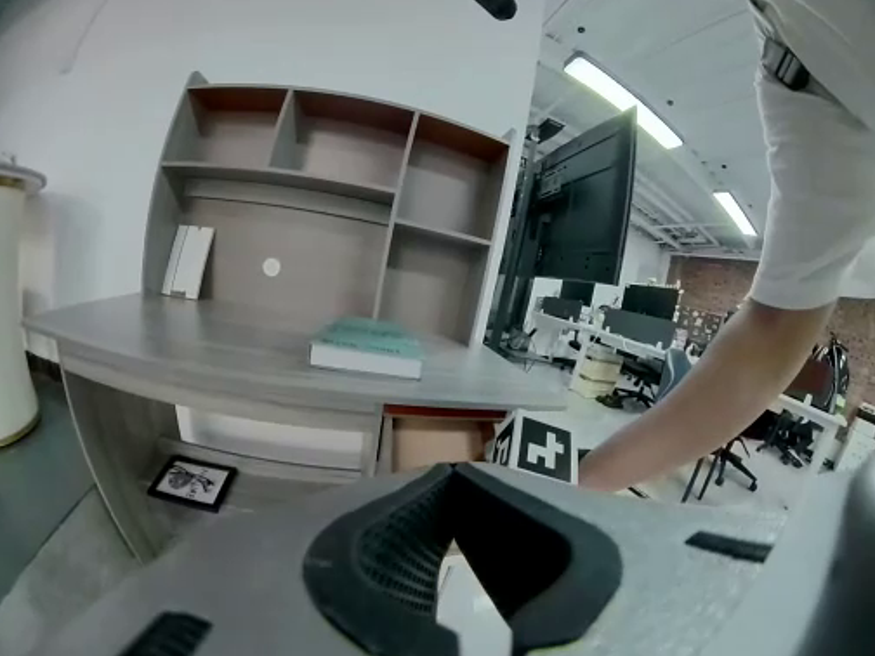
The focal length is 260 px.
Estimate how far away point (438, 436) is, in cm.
44.0
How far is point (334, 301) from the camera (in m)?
0.697
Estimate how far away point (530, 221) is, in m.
1.227
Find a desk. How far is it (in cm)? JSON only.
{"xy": [202, 351], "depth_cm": 29.6}
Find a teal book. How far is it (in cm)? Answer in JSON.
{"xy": [368, 351], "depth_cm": 37.1}
